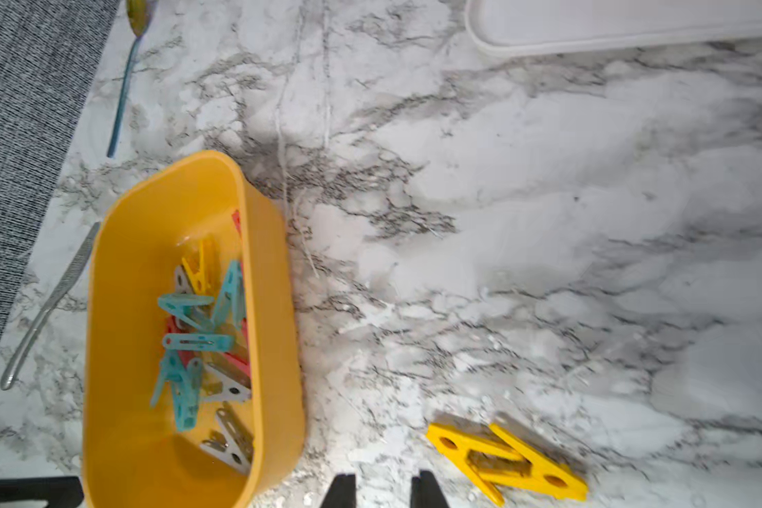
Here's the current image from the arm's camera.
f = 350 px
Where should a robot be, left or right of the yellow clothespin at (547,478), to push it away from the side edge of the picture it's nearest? right
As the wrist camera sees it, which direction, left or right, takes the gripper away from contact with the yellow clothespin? left
